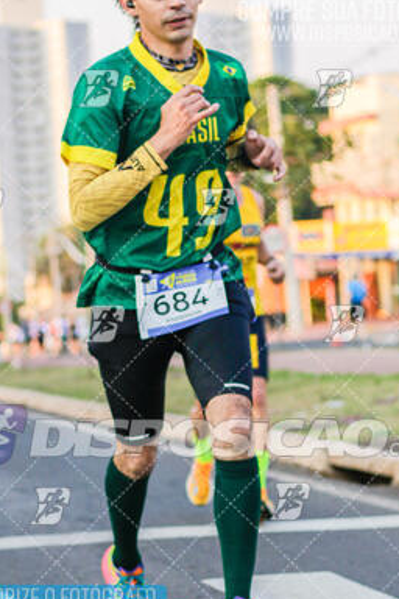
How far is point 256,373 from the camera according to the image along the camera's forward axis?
7277mm

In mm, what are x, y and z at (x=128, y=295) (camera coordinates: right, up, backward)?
(-213, 12, -4189)

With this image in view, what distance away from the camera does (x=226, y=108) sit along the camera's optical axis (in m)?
4.26

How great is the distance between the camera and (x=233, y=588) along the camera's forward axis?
13.0ft

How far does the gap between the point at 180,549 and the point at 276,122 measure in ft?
42.9

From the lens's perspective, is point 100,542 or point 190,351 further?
point 100,542

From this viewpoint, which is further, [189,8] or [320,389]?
[320,389]

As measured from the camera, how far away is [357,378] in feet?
56.2

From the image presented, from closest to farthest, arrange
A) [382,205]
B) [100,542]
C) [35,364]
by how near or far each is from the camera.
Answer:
[100,542], [35,364], [382,205]

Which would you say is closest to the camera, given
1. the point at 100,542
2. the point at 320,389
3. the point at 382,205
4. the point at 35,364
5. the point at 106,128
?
the point at 106,128

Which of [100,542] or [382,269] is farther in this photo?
[382,269]

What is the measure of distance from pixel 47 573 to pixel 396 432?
17.2ft

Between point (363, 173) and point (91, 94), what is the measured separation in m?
53.2

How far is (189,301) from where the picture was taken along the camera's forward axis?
4.12 m

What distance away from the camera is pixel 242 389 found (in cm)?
412

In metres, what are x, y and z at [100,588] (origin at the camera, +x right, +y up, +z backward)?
(-0.37, -1.08, -5.18)

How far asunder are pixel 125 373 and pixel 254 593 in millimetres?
1353

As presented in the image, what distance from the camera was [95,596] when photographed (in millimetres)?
5106

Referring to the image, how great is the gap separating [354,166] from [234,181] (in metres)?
50.2

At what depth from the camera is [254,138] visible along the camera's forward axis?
14.2 ft

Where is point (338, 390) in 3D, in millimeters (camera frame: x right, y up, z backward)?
(1573, -1028, -15656)

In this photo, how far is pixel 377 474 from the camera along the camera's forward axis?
9032 mm

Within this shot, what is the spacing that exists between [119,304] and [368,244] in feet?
166
